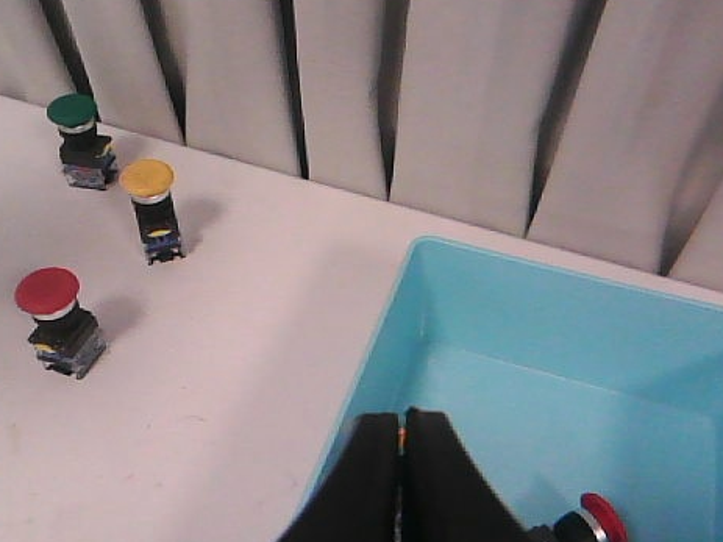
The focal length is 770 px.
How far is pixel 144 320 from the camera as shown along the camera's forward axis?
0.590 meters

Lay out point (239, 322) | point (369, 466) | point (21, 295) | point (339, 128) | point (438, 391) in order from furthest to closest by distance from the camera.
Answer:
point (339, 128), point (239, 322), point (438, 391), point (21, 295), point (369, 466)

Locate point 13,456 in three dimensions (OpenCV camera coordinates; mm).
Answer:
(-225, 121, 512)

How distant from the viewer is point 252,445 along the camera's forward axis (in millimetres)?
521

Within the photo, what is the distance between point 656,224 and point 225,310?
350 mm

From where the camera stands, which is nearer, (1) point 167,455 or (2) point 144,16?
(1) point 167,455

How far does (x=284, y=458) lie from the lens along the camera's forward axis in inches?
20.28

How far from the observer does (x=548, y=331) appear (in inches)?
21.07

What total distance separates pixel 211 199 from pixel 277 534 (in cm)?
31.4

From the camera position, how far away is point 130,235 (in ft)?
2.133

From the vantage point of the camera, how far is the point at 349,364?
568mm

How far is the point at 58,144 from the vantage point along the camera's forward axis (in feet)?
2.378

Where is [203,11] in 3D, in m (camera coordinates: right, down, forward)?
(-0.119, -0.196, 0.596)

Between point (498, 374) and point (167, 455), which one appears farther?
point (498, 374)

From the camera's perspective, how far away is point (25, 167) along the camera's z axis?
0.702m

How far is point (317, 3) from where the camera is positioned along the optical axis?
0.546 meters

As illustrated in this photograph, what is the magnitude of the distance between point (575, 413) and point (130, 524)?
0.302 meters

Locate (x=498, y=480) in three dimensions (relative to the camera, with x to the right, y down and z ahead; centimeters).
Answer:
(9.0, 13.7, 49.9)

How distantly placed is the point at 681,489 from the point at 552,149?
0.872 feet

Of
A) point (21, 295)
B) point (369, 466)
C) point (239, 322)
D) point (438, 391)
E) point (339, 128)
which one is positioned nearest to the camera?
point (369, 466)

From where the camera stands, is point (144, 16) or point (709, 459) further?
point (144, 16)

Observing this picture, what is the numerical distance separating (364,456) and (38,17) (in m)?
0.698

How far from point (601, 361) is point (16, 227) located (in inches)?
18.85
